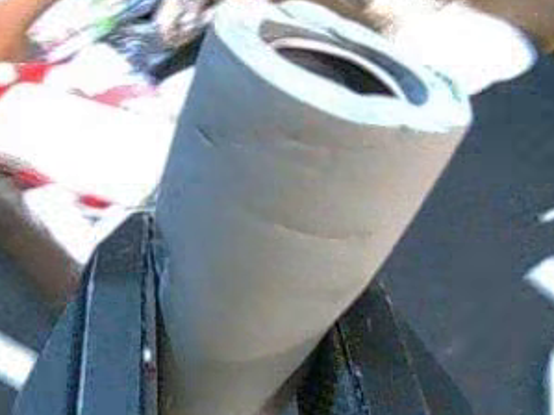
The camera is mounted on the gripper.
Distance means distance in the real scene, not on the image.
| est. distance point (136, 264) to point (26, 195) | 70 centimetres |
| lens-to-point (50, 252) distance | 70 centimetres |
| camera depth of point (282, 39) | 8 centimetres |
| spatial distance point (282, 39) to point (401, 162) | 2 centimetres |
| depth reading for point (136, 264) | 8 centimetres |
| lens-to-point (26, 195) distance | 74 centimetres |
| point (93, 352) distance to camera | 7 centimetres |
